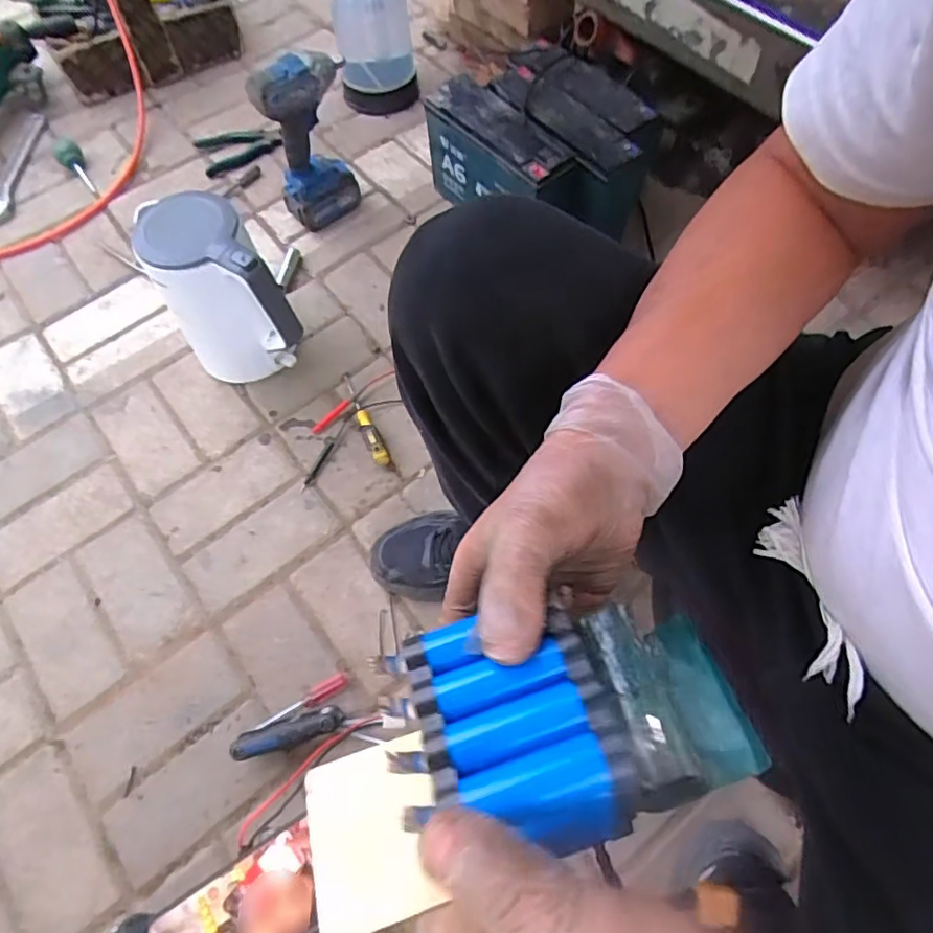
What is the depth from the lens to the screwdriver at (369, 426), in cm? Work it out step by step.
Opposite edges: (384, 373), (388, 469)
Physical size parallel to the image plane ≈ 13.3 cm
Apparent size = √((388 - 384)² + (469 - 373)²) = 96 px
Focal length ≈ 610 px
Distance = focal length × physical size / apparent size = 610 × 13.3 / 96 = 84.5 cm
